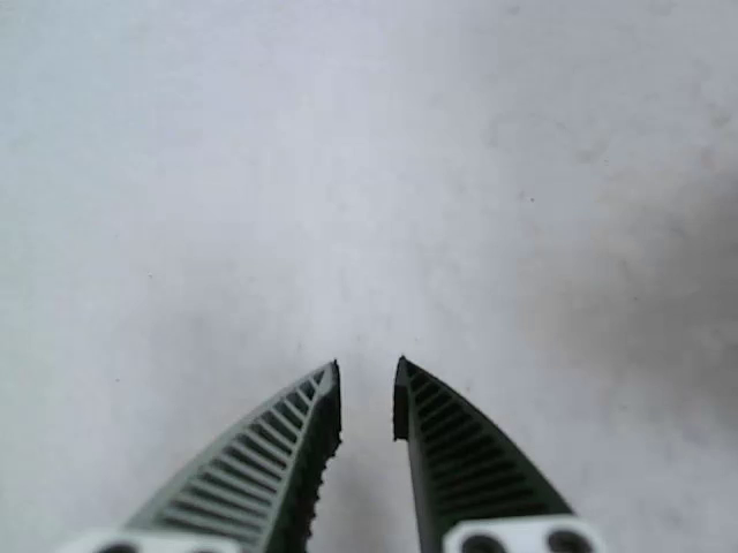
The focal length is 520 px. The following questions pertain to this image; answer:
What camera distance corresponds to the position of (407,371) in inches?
4.89

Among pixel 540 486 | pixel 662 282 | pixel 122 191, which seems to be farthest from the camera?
pixel 122 191

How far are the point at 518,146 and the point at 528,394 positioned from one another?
0.095 meters

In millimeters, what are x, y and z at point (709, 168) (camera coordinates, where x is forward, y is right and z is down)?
(187, 125, -36)

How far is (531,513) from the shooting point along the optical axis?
0.083 m

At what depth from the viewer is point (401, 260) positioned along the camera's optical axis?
20.6 centimetres

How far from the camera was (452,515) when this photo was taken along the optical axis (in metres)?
0.085

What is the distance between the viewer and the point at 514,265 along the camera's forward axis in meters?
0.194

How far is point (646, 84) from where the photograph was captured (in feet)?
0.660

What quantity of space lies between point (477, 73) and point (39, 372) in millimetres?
229

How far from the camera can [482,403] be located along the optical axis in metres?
0.182

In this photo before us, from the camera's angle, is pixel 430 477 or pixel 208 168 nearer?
pixel 430 477

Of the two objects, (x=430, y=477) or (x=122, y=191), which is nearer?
(x=430, y=477)

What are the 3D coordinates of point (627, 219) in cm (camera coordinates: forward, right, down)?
(18.9, 9.7, -1.8)

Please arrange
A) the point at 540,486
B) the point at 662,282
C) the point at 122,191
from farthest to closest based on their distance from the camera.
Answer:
the point at 122,191
the point at 662,282
the point at 540,486

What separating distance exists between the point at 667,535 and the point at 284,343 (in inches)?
5.57

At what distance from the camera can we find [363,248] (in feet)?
0.692

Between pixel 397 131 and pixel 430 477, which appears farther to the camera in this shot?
pixel 397 131

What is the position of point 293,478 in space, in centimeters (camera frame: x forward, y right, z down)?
(9.1, -1.1, 3.6)

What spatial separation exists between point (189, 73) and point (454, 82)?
0.130 meters

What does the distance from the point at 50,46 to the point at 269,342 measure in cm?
21.8

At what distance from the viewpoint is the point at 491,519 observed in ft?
0.274

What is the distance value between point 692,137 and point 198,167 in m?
0.201
